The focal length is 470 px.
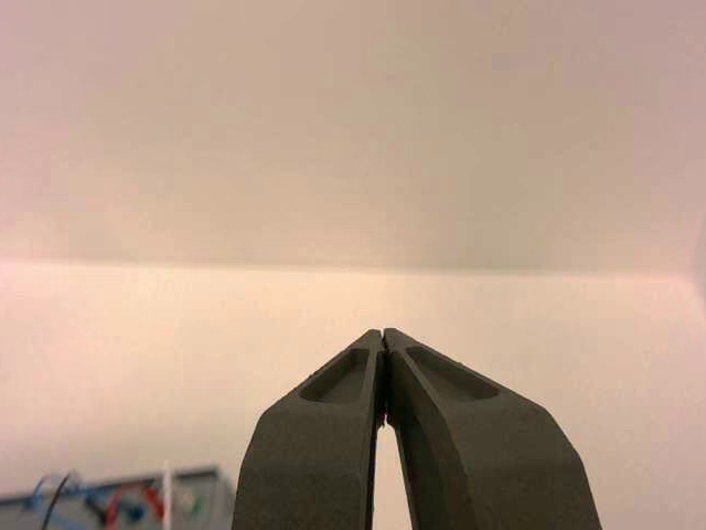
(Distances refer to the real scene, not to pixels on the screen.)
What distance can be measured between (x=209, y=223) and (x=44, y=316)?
0.860ft

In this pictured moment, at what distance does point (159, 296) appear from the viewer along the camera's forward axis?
0.65 m

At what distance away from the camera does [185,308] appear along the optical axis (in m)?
0.62

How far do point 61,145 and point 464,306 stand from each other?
56.4cm

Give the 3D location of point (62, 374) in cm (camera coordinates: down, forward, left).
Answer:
(13.1, 55.9, 34.7)

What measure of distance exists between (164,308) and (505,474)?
62.2 centimetres

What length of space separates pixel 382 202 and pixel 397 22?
0.655 ft

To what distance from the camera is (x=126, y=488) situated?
1.273ft

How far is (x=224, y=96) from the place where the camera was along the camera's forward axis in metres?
0.52

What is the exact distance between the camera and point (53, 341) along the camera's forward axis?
60.7 cm

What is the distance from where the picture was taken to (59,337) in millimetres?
610

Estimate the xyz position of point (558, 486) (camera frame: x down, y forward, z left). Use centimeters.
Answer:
(3.3, 6.9, -3.1)

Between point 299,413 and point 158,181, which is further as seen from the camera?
point 158,181

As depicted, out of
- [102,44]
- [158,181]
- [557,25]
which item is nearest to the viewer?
[557,25]

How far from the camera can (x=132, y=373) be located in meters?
0.55

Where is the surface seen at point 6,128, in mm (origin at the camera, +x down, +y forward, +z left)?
(-182, 622, 463)

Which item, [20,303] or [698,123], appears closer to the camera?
[698,123]

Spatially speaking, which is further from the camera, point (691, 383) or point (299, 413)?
point (691, 383)

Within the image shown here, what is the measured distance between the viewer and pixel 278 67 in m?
0.49

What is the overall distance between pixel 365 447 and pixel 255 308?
54.6 centimetres

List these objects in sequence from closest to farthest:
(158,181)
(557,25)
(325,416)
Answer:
(325,416), (557,25), (158,181)

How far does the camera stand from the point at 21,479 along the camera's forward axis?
457 millimetres

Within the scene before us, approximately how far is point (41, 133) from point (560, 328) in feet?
2.27
